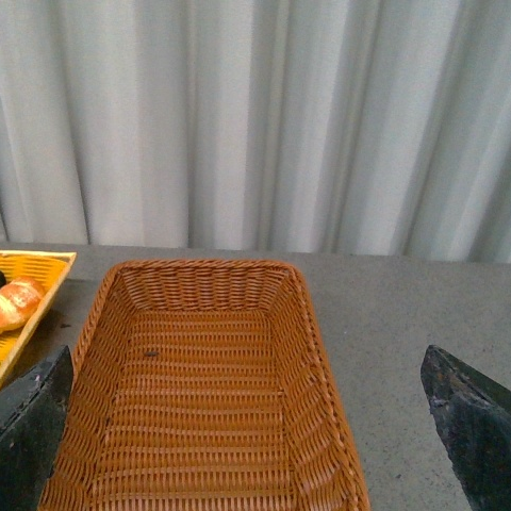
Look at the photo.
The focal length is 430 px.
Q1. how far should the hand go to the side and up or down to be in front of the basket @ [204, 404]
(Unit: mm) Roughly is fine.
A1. Left 8 millimetres, then down 263 millimetres.

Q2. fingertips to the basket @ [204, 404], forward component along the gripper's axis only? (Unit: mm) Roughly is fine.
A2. Roughly 216 millimetres.

